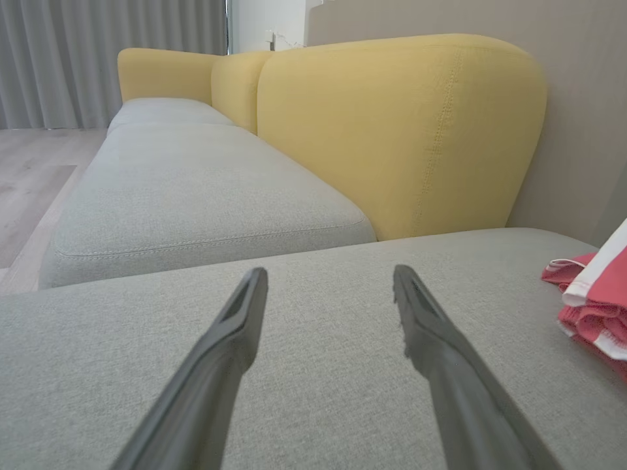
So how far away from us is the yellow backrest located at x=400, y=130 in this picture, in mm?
approx. 617 millimeters
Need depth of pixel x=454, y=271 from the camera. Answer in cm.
approx. 37.2 centimeters
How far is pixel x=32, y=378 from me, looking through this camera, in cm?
approx. 21.0 centimeters
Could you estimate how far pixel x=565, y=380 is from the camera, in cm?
approx. 22.7 centimeters
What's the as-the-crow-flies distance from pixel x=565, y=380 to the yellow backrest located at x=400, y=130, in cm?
approx. 50.1 centimeters
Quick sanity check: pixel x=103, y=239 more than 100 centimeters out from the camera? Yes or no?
no
